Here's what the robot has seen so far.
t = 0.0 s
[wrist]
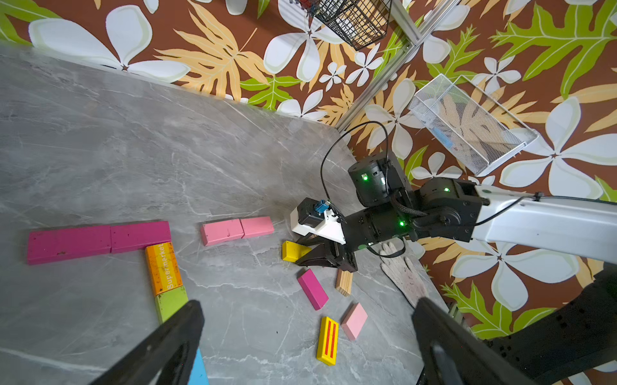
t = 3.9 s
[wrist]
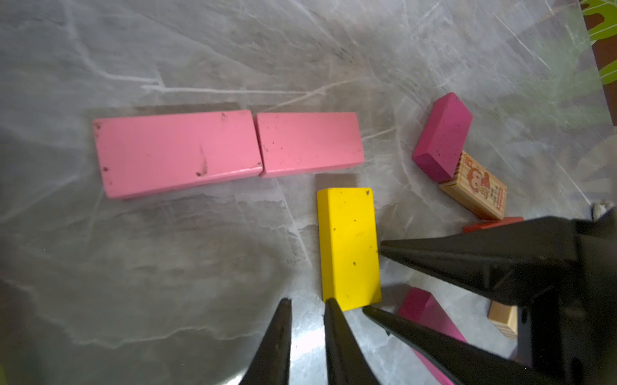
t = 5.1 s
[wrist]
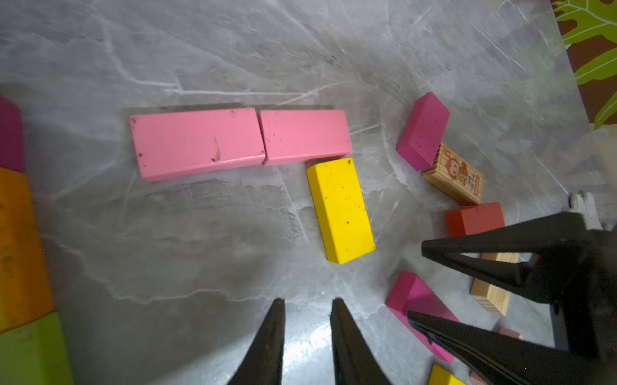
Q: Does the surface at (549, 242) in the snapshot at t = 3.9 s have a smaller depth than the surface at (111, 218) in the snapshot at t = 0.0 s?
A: Yes
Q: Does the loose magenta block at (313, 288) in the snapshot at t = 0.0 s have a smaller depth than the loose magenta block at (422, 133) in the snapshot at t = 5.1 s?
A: No
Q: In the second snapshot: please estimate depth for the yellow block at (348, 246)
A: 5 inches
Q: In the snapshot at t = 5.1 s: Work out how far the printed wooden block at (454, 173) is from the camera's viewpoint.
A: 7 inches
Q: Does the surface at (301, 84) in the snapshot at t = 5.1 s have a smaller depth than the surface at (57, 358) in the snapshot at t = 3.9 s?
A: No
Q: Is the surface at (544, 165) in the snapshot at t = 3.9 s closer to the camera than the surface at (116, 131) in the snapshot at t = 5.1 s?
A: No
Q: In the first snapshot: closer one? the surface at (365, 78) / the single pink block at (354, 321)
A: The single pink block at (354, 321)
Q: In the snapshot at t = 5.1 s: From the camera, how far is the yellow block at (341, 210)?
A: 5 inches
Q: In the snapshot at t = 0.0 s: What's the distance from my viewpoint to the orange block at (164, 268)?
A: 10 inches
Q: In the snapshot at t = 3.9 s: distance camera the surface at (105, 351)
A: 3 inches
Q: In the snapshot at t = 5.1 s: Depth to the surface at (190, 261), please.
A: 5 inches
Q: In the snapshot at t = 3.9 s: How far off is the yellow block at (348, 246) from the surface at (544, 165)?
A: 11 inches
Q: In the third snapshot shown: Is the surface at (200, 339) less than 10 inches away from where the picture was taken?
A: Yes
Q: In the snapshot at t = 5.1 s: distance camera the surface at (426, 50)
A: 9 inches
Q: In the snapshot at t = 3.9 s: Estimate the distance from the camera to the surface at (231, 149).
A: 4 inches
